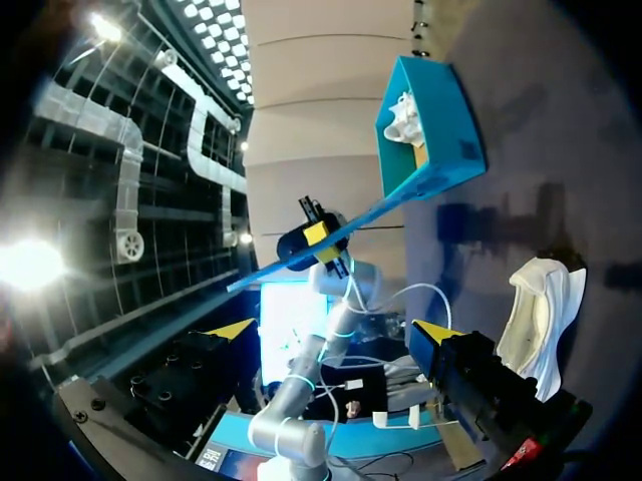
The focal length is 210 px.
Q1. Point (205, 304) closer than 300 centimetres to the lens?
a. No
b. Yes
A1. a

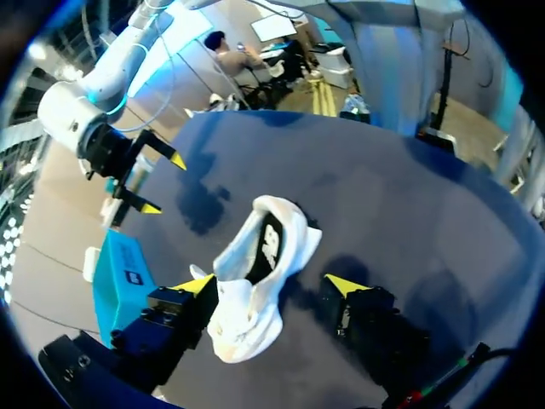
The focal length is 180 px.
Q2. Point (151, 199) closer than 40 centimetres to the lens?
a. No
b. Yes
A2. a

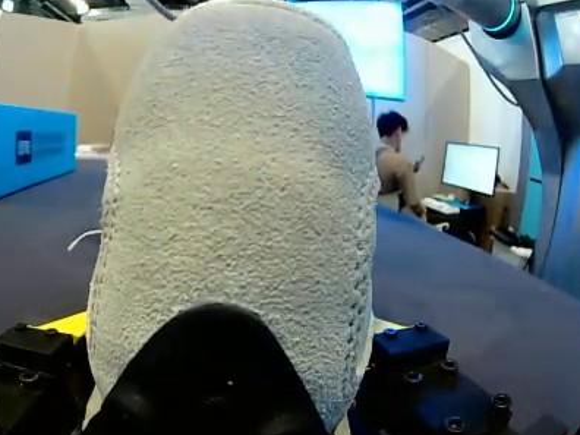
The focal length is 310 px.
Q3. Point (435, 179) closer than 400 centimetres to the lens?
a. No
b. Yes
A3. b

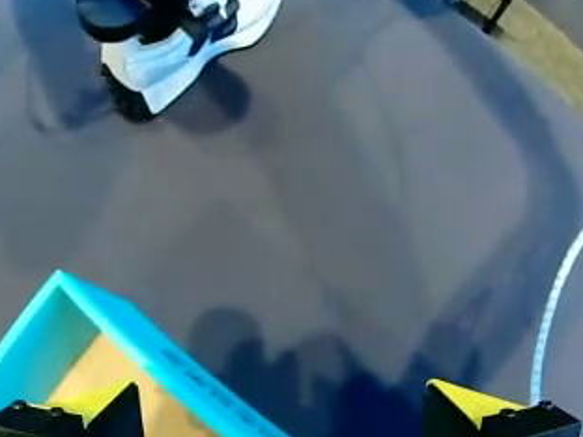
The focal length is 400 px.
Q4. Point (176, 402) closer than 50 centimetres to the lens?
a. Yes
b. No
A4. a

